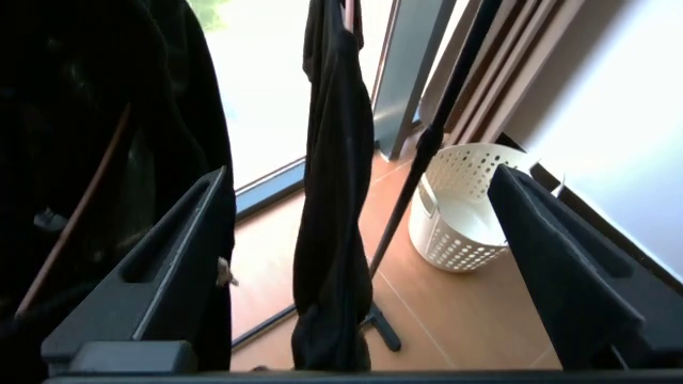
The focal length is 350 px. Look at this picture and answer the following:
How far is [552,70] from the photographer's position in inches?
47.75

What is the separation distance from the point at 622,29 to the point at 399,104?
26.85 inches

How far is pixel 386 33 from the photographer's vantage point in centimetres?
113.5

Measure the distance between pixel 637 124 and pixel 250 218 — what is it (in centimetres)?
132.6

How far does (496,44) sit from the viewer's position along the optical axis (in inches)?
42.32

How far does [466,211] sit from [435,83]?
1.680 ft

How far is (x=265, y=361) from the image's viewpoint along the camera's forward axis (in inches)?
40.21

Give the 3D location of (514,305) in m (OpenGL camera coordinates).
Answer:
(0.613, -0.398, -1.183)

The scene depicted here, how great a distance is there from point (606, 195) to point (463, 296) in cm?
65.4

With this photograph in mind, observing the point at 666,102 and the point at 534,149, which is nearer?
the point at 666,102

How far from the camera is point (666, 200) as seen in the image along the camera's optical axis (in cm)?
109.5

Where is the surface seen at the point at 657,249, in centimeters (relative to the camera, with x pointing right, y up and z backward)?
(111.3, -20.4, -118.3)

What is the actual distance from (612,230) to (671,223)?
18.5 centimetres

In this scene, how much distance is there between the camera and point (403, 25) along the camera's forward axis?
1.064m

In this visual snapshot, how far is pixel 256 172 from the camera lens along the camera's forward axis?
4.384 feet

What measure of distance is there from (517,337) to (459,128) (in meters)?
0.791

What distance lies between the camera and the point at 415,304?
116.0cm

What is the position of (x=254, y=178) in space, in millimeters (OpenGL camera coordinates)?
(-322, 48, -1331)

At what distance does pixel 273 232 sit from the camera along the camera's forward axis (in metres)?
1.259
